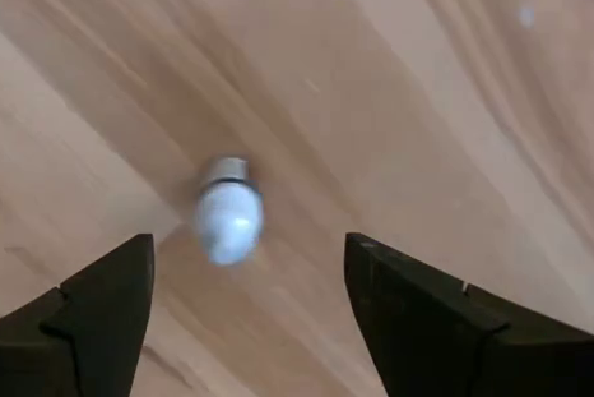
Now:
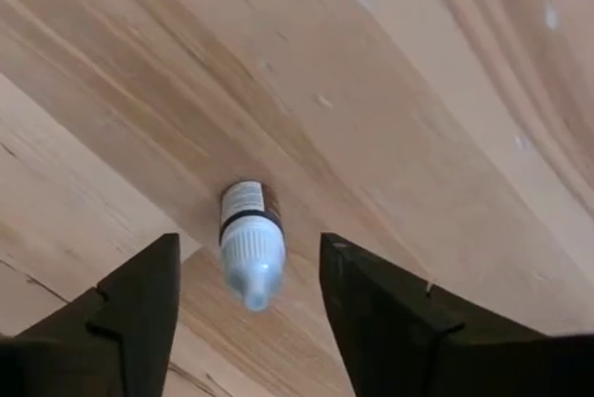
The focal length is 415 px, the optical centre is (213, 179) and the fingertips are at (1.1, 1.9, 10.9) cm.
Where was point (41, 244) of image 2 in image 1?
[25, 209]
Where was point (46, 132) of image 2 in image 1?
[42, 98]
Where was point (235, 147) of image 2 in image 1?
[221, 123]
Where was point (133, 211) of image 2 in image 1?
[117, 181]
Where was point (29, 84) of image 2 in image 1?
[30, 50]
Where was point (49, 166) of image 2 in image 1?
[40, 131]
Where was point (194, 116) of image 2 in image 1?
[184, 91]
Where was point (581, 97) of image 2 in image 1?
[556, 97]
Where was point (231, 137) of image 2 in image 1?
[218, 113]
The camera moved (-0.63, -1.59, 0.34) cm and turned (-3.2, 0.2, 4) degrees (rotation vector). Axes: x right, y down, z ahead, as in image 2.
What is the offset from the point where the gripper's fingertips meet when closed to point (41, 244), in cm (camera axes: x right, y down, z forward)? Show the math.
Same point in image 1: (25, 209)
Lens distortion: small
Corrected for the turn = (25, 209) rotated by (3.2, -0.2, -4) degrees = (26, 199)
Disparity in y = 199 - 244 = -45 px
Pixels from centre = 199 - 179 = 20 px
Depth = (focal length * move down - pixels from centre * move ahead) / disparity = (415 * (-1.59) - 20 * 0.34) / (-45) = (-659.85 - 6.8) / (-45) = -666.65 / (-45) = 14.8 cm
Right of the camera = (x - centre x) * depth / focal length = (41 - 213) * 14.8 / 415 = -6.1 cm
Down from the camera = (y - centre y) * depth / focal length = (244 - 179) * 14.8 / 415 = 2.3 cm
From the fingertips = (right, down, depth) - fingertips = (-6.1, 2.3, 14.8) - (1.1, 1.9, 10.9) = (-7.2, 0.4, 3.9) cm
Between the fingers? no
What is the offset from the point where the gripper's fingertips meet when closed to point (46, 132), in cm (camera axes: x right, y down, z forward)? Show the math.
Same point in image 1: (42, 98)
Lens distortion: small
Corrected for the turn = (42, 98) rotated by (3.2, -0.2, -4) degrees = (32, 86)
Disparity in y = 86 - 132 = -46 px
Pixels from centre = 86 - 179 = -93 px
Depth = (focal length * move down - pixels from centre * move ahead) / disparity = (415 * (-1.59) - (-93) * 0.34) / (-46) = (-659.85 - (-31.62)) / (-46) = -628.23 / (-46) = 13.7 cm
Right of the camera = (x - centre x) * depth / focal length = (46 - 213) * 13.7 / 415 = -5.5 cm
Down from the camera = (y - centre y) * depth / focal length = (132 - 179) * 13.7 / 415 = -1.6 cm
From the fingertips = (right, down, depth) - fingertips = (-5.5, -1.6, 13.7) - (1.1, 1.9, 10.9) = (-6.6, -3.5, 2.8) cm
Between the fingers? no
